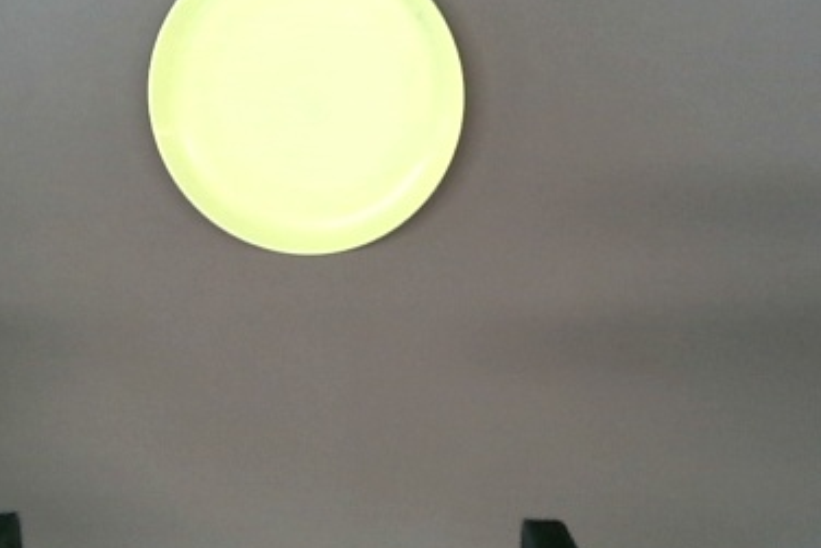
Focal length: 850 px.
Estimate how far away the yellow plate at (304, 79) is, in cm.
50.1
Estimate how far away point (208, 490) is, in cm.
58.4
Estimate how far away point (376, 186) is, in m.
0.513
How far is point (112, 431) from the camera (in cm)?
58.0
